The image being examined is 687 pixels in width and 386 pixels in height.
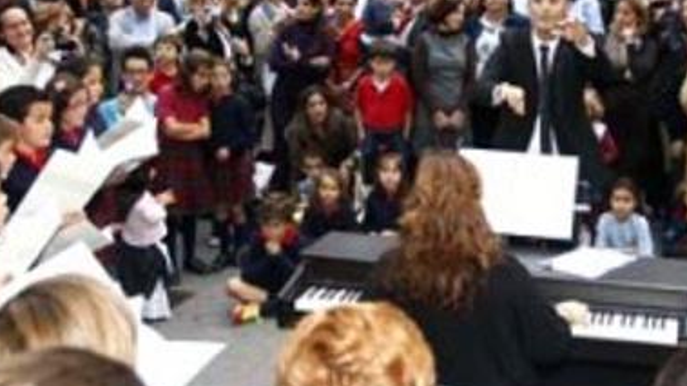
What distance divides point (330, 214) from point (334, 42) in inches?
87.1

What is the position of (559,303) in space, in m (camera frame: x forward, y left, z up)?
(4.59, -0.79, -0.41)

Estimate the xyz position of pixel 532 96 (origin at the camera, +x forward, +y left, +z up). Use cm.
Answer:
(610, -92, 47)

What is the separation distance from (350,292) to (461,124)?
265 cm

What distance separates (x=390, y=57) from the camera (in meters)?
8.02

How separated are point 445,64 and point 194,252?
2048 mm

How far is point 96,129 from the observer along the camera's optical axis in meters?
7.22

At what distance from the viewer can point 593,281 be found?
4.66 m

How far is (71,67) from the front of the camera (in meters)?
6.85

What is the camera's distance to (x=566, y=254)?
4.95 metres

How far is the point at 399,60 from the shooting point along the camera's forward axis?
26.7 feet

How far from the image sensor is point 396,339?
205 cm

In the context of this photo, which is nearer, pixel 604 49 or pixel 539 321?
pixel 539 321

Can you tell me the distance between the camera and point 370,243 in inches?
211

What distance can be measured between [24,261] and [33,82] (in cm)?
328

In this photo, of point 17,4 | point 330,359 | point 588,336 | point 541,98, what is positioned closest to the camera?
point 330,359

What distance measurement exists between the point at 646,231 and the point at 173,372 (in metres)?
4.13

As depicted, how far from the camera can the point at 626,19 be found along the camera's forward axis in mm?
7987

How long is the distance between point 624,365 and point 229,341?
8.75 feet

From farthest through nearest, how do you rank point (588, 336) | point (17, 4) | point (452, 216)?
point (17, 4), point (588, 336), point (452, 216)

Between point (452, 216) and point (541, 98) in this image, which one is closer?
point (452, 216)

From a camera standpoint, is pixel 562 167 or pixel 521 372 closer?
pixel 521 372

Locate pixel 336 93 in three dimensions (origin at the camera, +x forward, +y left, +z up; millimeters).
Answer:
(8458, 43, 661)
